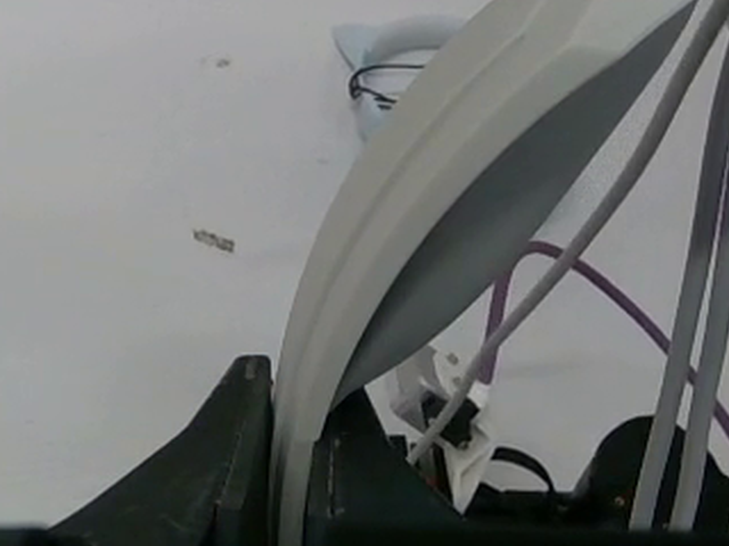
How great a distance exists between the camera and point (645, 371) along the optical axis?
2.254 ft

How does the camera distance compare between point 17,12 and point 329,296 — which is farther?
point 17,12

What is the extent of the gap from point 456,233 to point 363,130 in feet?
2.008

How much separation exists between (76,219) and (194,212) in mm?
84

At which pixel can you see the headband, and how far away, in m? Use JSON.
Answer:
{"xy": [518, 71], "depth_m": 0.097}

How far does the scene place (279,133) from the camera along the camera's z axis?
70.6cm

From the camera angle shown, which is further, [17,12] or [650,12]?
[17,12]

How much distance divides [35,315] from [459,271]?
521 millimetres

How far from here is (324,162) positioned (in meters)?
0.703

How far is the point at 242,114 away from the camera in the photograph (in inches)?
27.75

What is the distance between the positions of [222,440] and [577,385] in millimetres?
591

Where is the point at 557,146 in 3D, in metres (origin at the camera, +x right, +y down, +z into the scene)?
(0.024, -0.016, 0.111)

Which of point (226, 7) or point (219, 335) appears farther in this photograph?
point (226, 7)

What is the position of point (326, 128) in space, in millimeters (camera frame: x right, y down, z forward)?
(-30, -116, 719)

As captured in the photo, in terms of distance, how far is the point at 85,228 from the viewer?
0.623 meters

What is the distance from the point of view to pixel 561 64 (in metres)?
0.095

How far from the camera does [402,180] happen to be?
0.102 m

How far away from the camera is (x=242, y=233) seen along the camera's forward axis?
2.146ft
